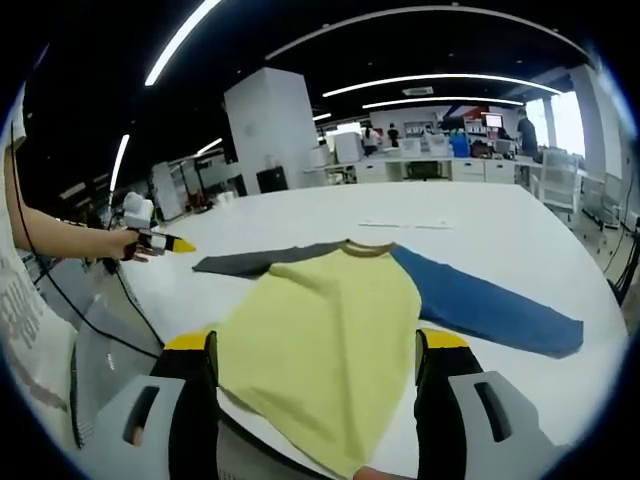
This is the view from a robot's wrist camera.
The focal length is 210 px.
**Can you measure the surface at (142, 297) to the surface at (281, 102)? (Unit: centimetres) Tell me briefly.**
The Euclidean distance from the surface at (142, 297) to the surface at (281, 102) measures 319.0 centimetres.

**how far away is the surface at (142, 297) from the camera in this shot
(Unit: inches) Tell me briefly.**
Relative to the camera, the surface at (142, 297) sits at a depth of 18.4 inches.

